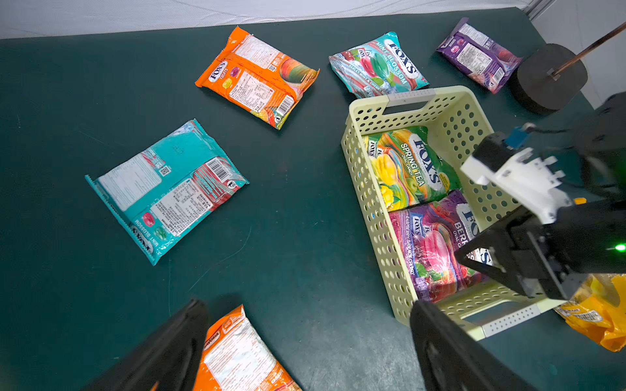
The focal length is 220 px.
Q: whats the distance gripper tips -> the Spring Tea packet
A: 31.0cm.
